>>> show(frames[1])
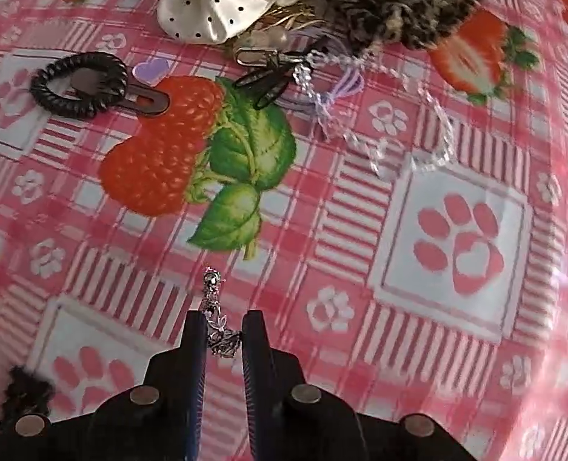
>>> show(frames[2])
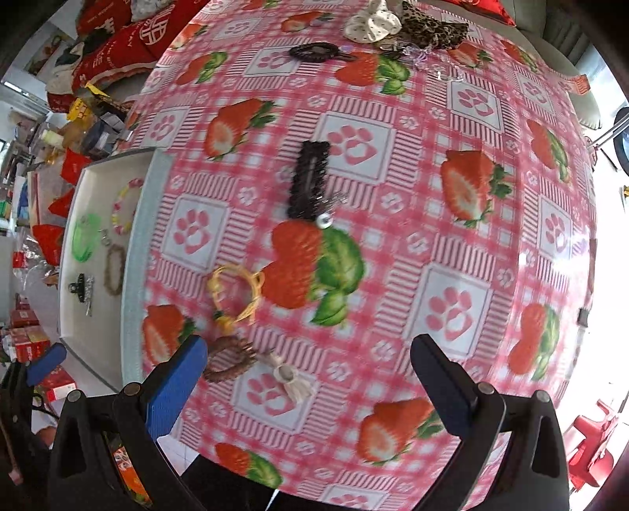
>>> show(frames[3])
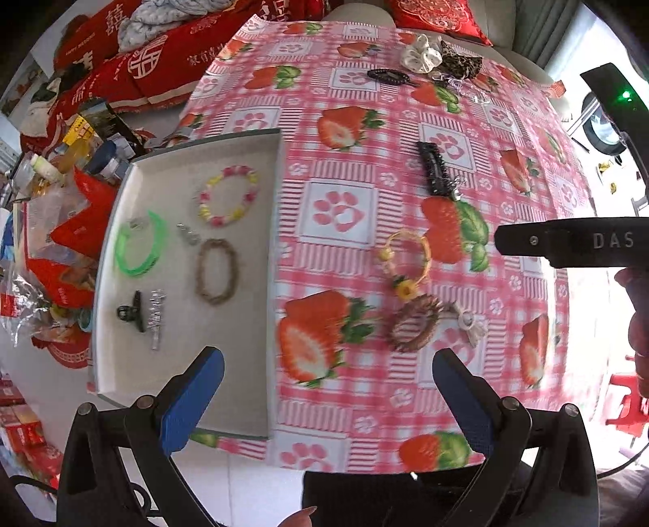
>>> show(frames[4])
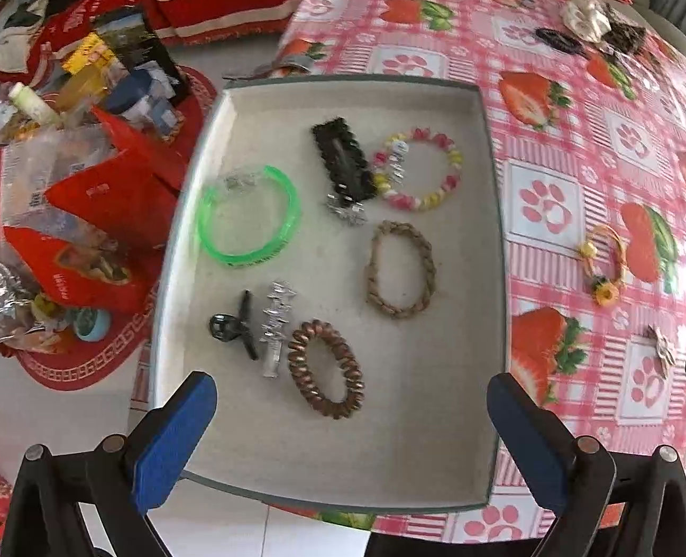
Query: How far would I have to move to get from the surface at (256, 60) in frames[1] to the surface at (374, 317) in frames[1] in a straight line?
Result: A straight line from the surface at (256, 60) in frames[1] to the surface at (374, 317) in frames[1] would be 0.130 m long.
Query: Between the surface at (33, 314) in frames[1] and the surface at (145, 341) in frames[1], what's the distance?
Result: Straight-line distance, the surface at (33, 314) in frames[1] to the surface at (145, 341) in frames[1]: 0.059 m.
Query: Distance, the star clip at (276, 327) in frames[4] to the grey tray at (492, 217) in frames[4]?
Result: The Euclidean distance from the star clip at (276, 327) in frames[4] to the grey tray at (492, 217) in frames[4] measures 0.153 m.
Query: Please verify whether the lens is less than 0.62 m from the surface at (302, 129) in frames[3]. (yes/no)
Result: yes
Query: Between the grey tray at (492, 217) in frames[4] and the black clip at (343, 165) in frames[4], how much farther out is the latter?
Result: The additional distance from the camera to the black clip at (343, 165) in frames[4], beyond the grey tray at (492, 217) in frames[4], is 0.035 m.
